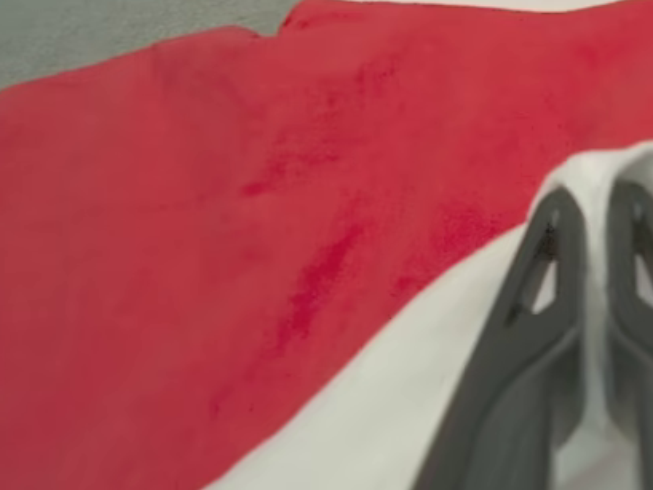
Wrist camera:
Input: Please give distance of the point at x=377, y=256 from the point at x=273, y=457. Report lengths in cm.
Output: Roughly 4.7 cm.
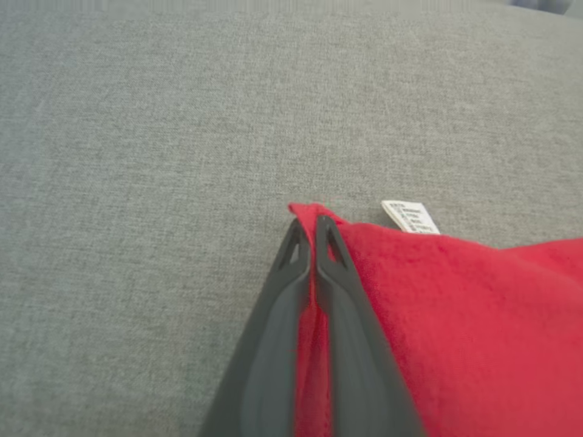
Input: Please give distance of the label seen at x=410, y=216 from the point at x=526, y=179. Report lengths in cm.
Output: Roughly 6.5 cm.
